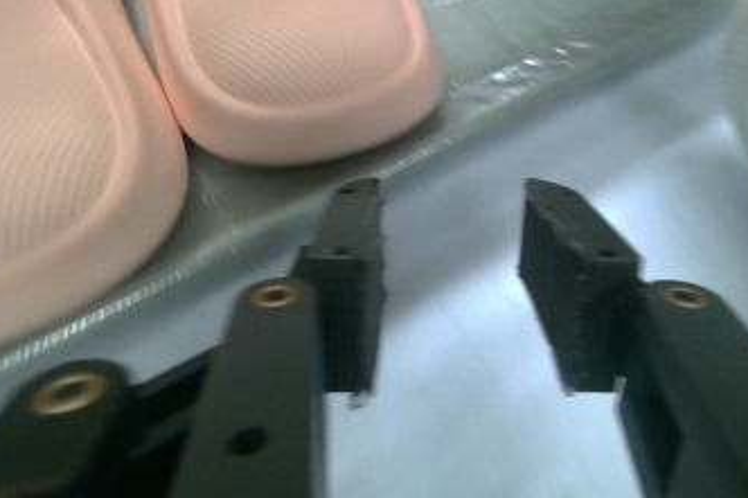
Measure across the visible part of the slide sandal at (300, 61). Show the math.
True span ≈ 8.6 cm
Edges: (156, 61), (440, 61)
Span in the image = 440 - 156 = 284 px
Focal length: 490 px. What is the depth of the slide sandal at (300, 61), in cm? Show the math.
Distance = focal length * true span / span in the image = 490 * 8.6 / 284 = 14.8 cm
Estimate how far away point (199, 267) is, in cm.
13.3
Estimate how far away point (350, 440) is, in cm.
12.1
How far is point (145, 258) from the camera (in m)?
0.122
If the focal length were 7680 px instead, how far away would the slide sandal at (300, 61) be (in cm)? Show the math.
Distance = focal length * true span / span in the image = 7680 * 8.6 / 284 = 232.6 cm
